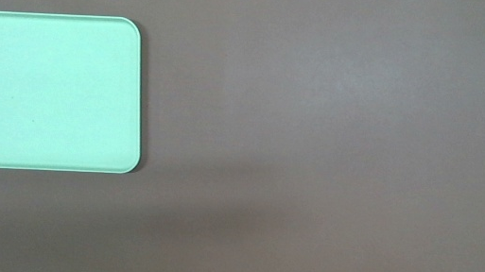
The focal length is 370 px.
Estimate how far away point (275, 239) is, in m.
0.662
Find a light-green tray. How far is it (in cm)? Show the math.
Position in the image: (61, 73)
Edge pixels: (61, 15), (61, 169)
Span in the image = 169 - 15 = 154 px
Real span ≈ 26.6 cm
Distance from the camera = focal length · real span / span in the image = 370 · 26.6 / 154 = 63.9 cm
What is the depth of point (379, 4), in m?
0.614
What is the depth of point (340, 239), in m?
0.661
